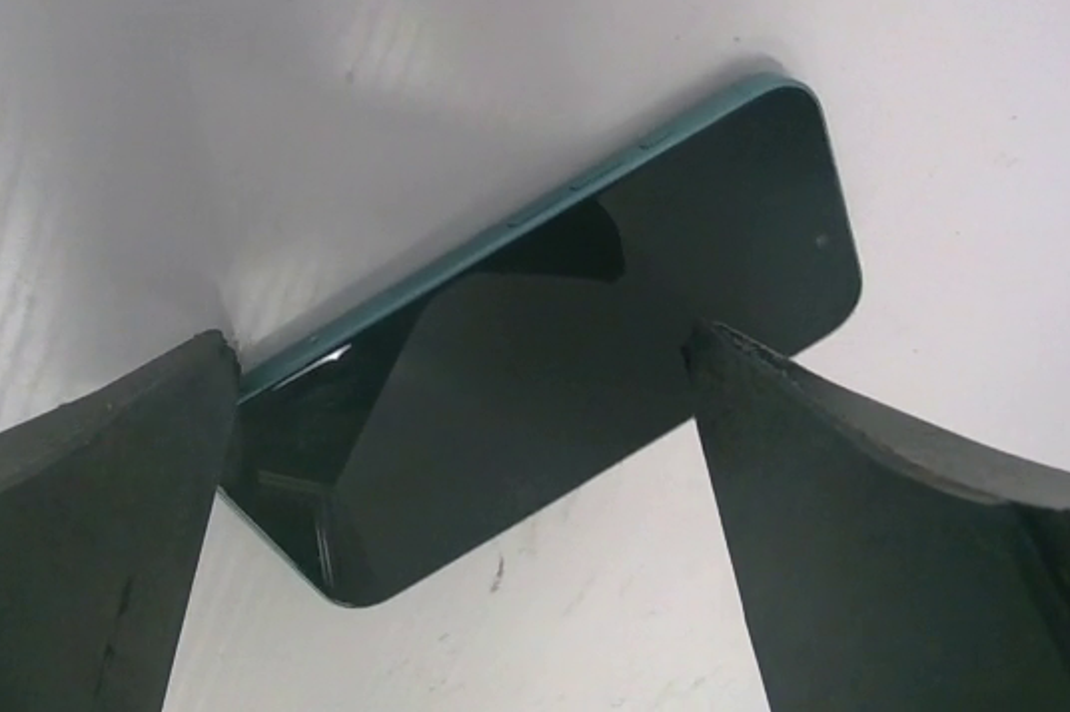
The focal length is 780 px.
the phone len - 0.15 meters.
